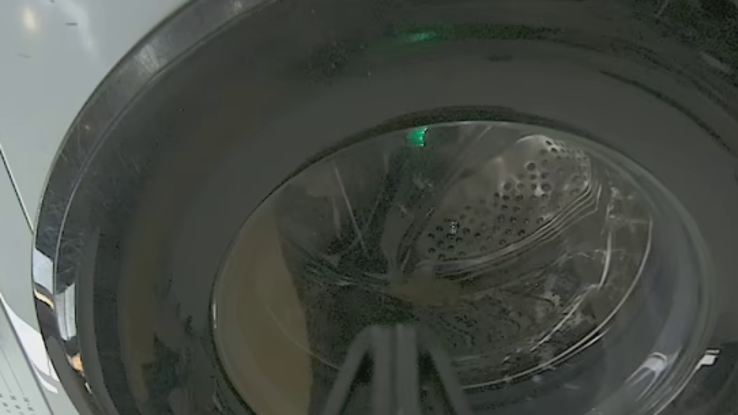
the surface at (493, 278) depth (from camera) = 0.444 m
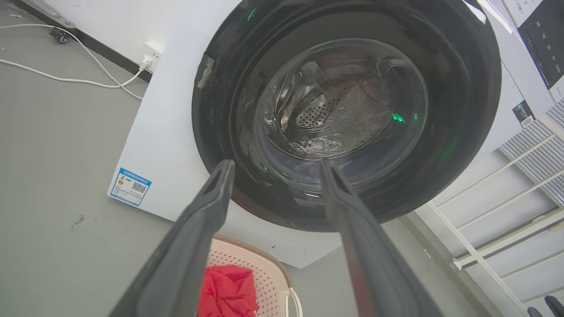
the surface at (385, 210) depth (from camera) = 0.467 m
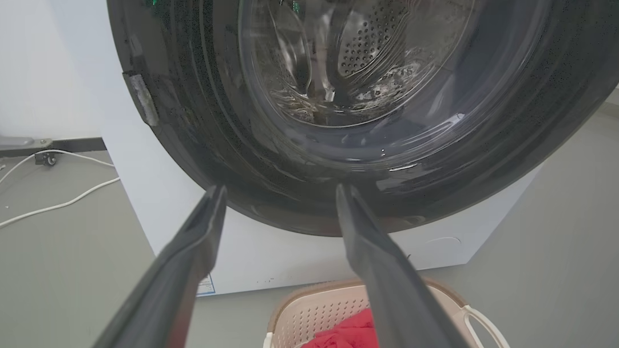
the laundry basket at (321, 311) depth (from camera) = 0.458 m
